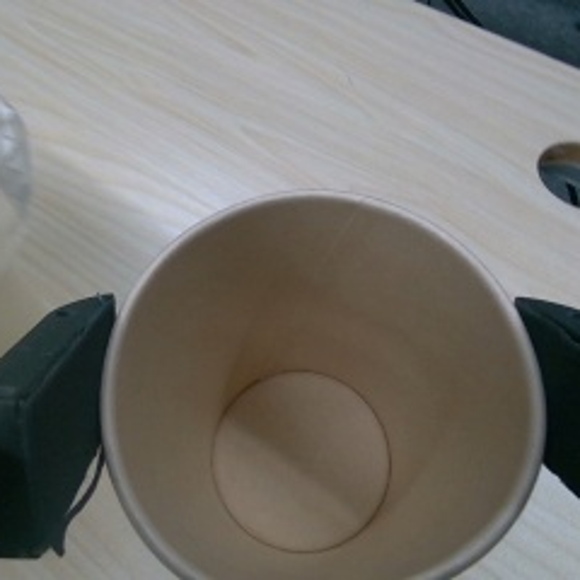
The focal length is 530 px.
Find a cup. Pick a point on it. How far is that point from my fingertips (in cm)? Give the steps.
Where the fingertips would meet: at (306, 320), depth: about 11.2 cm
Cup: at (325, 392), depth: about 15.8 cm
Forward = object depth - fingertip depth = 15.8 - 11.2 = 4.6 cm
Right of the fingertips: about 0.9 cm
Down from the fingertips: about 2.5 cm
Straight-line distance = sqrt(forward^2 + right^2 + down^2) = sqrt(4.6^2 + 0.9^2 + 2.5^2) = 5.3 cm
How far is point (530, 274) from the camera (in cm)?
25.5
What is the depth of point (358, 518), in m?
0.14
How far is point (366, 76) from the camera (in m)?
0.33
